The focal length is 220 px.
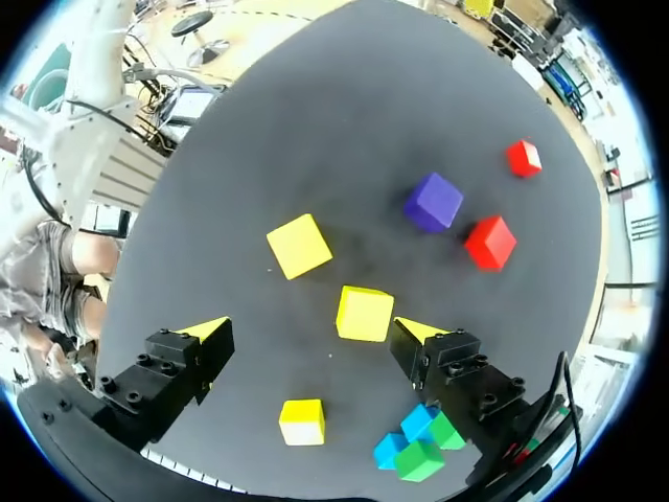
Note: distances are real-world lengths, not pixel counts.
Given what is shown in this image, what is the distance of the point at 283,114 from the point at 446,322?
225 mm

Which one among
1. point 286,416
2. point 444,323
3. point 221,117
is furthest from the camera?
point 221,117

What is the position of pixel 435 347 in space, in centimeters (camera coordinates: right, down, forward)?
(4.1, 3.7, 6.5)

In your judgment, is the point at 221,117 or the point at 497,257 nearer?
the point at 497,257

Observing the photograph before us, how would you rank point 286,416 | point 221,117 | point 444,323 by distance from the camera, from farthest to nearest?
point 221,117
point 444,323
point 286,416

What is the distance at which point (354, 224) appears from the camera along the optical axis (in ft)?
0.524

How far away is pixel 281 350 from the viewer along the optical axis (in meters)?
0.153

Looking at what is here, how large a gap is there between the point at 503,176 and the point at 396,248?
5.83 inches

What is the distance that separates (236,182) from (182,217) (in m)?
0.058

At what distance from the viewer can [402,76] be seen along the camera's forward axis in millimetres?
172

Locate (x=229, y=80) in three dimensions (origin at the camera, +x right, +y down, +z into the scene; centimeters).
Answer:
(-59.8, -107.8, 106.5)

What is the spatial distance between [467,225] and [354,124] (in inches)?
5.05

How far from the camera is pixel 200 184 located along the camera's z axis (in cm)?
16.6

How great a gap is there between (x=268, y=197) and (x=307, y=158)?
0.044 meters

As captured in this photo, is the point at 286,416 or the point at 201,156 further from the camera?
the point at 201,156

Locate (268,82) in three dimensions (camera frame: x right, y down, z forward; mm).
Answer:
(-53, -163, 175)

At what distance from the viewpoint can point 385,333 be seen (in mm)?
123

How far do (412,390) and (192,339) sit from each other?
0.172 metres

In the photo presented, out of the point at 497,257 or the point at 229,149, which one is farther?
the point at 229,149

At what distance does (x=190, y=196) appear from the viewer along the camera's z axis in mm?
166

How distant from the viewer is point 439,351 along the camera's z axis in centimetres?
6.1

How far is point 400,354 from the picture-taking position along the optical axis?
0.091 meters

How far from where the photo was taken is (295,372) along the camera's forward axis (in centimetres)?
15.1
